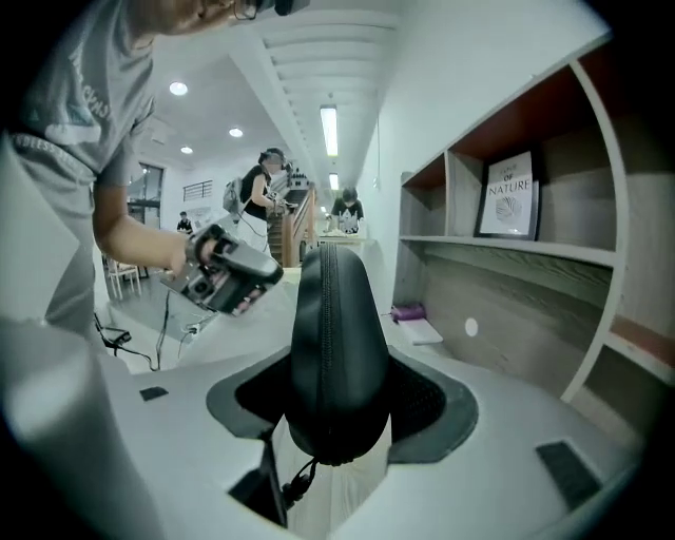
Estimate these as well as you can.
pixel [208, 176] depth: 380.6 cm
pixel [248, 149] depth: 360.9 cm
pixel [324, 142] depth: 253.1 cm
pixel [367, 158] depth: 226.2 cm
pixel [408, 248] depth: 61.7 cm
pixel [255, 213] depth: 121.1 cm
